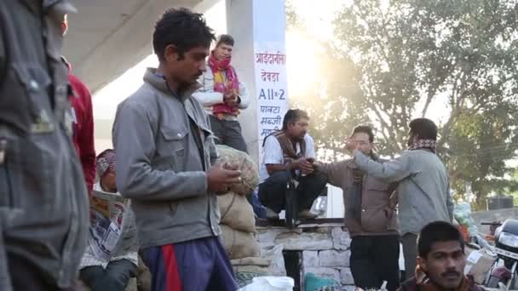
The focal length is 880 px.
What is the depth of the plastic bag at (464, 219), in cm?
968.8
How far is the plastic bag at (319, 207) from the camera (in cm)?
835.2
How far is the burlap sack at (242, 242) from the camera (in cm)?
605.1
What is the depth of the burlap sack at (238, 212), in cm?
611.3
